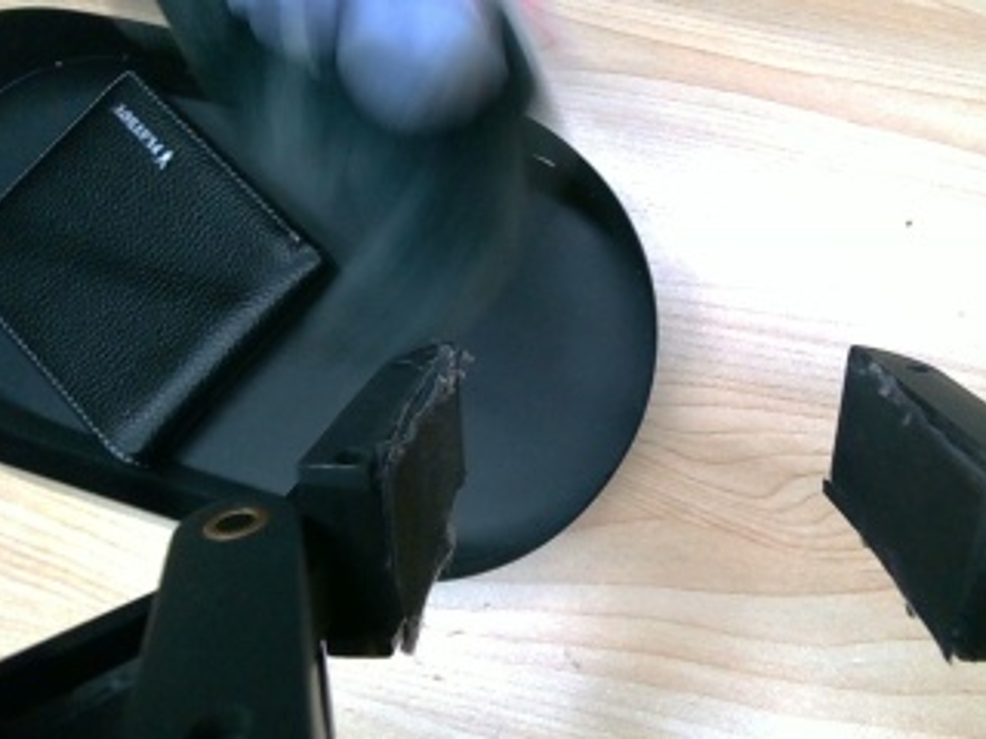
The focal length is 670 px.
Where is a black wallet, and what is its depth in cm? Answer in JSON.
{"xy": [134, 266], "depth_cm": 22.7}
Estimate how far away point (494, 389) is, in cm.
23.3
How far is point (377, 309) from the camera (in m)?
0.239
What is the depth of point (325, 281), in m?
0.241
